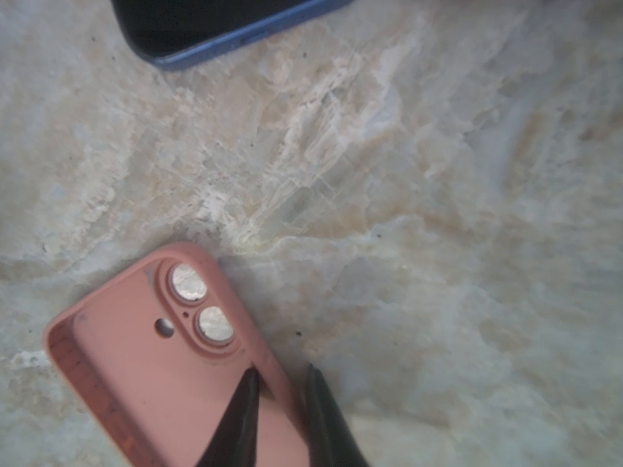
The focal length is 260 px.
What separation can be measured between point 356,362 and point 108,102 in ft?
0.383

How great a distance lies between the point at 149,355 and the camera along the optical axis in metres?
0.093

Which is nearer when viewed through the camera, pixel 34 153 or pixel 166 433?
pixel 34 153

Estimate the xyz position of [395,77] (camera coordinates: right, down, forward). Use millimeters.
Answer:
(23, -41, 76)

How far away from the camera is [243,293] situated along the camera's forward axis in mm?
90

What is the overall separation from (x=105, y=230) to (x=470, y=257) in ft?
0.402

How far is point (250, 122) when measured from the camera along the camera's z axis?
0.078 meters

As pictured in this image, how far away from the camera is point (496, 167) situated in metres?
0.081

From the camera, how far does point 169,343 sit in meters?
0.091

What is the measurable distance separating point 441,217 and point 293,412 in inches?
3.02

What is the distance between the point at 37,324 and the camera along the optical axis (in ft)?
0.310

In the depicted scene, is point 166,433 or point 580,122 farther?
point 166,433

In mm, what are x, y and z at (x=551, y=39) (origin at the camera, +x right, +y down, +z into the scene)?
(60, -46, 74)

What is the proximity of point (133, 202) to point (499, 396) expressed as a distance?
14.1 centimetres

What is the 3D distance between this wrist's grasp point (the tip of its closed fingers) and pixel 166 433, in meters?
0.056

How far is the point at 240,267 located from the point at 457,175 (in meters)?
0.073

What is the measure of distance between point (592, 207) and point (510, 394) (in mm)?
61

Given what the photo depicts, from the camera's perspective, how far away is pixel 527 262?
0.087 meters

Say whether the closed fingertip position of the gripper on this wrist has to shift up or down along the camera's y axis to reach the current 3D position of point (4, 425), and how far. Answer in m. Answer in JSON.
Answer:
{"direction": "down", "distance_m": 0.034}

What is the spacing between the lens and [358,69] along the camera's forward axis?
0.247ft

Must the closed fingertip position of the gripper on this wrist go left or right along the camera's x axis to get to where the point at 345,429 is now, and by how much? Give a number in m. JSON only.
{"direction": "right", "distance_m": 0.020}

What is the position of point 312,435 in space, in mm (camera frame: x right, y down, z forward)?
(0, 59, 82)

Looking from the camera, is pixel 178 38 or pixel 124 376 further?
pixel 124 376

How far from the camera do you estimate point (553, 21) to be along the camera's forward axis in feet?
0.241

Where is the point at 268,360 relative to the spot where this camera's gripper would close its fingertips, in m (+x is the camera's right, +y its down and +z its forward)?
(-0.003, -0.010, -0.004)
